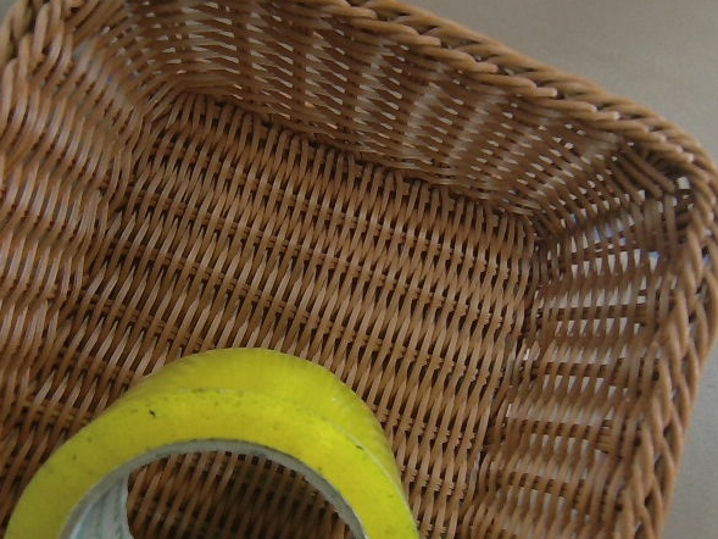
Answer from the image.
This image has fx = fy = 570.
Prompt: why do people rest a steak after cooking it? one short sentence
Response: Resting helps it hold on to its juices when it's cut.

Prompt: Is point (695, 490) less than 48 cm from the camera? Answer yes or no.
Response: yes

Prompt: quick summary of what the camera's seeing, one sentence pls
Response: A roll of yellow tape is in the foreground, with a brown wicker basket behind it and a plain grey surface beyond.

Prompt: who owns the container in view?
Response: Can't tell from the photo.

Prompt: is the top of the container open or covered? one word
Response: Open

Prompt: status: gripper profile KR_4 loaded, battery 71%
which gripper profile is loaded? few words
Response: Profile KR_4

